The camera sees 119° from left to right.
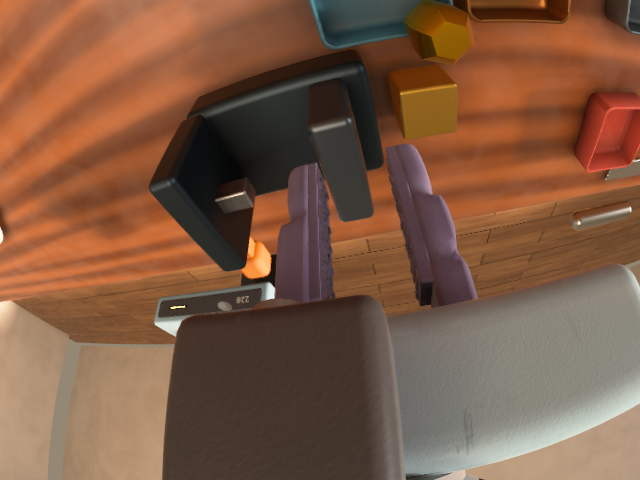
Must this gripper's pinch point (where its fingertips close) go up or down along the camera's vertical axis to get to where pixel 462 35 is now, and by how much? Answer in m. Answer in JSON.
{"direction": "up", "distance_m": 0.090}

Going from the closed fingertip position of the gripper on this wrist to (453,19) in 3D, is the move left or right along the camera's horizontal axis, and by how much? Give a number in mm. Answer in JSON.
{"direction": "right", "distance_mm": 72}

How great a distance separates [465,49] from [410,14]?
41 mm

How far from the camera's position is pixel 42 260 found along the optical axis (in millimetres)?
421

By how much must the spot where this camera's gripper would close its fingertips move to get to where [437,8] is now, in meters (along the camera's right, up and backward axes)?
(0.063, 0.104, -0.012)

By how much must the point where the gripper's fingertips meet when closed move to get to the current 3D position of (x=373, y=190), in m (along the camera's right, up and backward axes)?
(0.056, 0.029, -0.209)

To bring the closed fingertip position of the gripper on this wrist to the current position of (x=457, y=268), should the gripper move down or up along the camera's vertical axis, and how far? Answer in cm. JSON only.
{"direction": "down", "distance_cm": 3.1}

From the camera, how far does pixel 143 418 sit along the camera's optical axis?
2907 mm

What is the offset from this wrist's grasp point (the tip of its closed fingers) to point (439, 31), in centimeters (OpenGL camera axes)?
(6.4, 9.0, -1.7)

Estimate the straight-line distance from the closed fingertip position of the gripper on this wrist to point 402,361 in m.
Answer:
0.081

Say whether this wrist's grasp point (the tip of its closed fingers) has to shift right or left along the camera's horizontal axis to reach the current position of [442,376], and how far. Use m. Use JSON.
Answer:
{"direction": "right", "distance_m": 0.019}

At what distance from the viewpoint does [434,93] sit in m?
0.192

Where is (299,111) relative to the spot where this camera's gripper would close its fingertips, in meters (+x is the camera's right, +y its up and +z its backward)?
(-0.016, 0.066, -0.089)

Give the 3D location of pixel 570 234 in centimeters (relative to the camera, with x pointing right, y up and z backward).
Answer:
(182.1, 4.0, -173.1)

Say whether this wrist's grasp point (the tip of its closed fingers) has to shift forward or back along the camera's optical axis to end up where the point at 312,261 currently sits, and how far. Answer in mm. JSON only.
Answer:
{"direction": "back", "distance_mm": 31}

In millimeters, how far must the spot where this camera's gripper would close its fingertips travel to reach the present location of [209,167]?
115

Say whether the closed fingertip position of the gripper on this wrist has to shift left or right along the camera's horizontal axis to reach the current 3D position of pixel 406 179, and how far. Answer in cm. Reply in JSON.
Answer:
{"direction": "right", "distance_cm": 2.6}

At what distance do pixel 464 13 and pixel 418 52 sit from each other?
0.039 metres

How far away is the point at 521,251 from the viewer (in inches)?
73.85

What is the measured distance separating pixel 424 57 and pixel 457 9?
0.039 m
